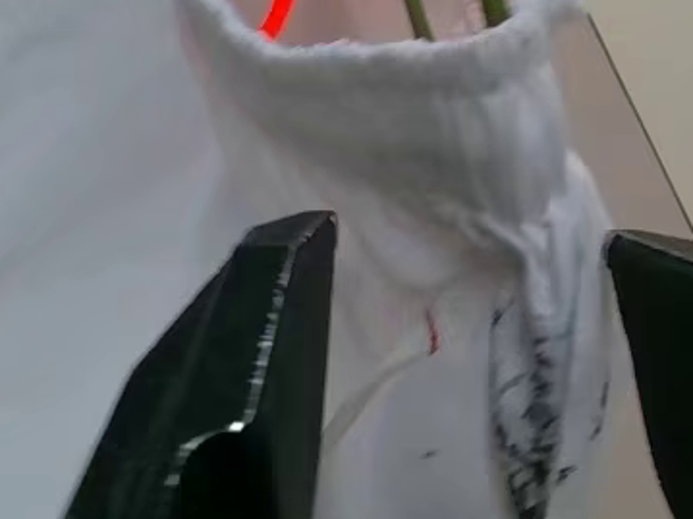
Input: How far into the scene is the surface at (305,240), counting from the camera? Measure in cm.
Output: 8.2 cm
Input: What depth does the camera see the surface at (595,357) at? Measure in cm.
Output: 9.4 cm
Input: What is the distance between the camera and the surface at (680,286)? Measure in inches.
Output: 3.0 in
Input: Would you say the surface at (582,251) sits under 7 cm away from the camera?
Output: no
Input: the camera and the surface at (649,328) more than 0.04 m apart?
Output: yes
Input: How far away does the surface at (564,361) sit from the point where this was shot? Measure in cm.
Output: 9.2 cm
